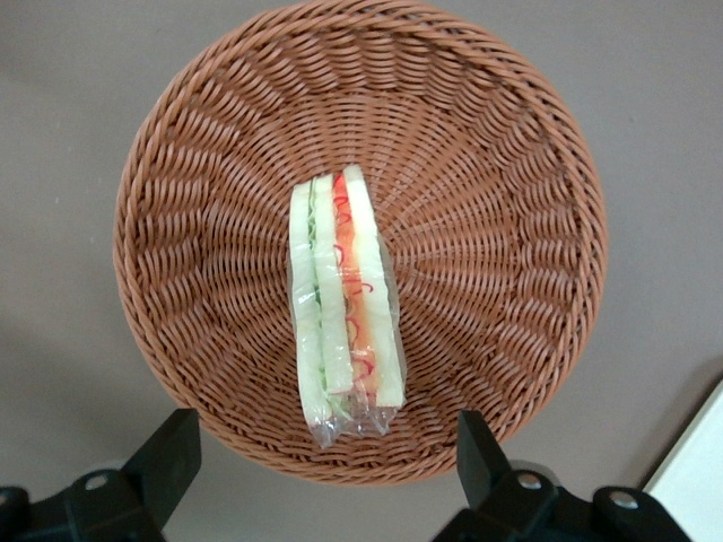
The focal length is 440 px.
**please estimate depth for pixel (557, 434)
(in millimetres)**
Looks like 333 millimetres.

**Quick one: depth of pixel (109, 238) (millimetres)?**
The depth is 318 millimetres.

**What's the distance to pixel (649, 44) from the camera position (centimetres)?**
Somewhere near 27.9 centimetres.

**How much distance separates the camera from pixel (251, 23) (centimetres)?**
23.3 centimetres or so.

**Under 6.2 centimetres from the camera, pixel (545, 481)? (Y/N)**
N

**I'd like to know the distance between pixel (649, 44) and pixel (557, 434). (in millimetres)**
It's about 277 millimetres.

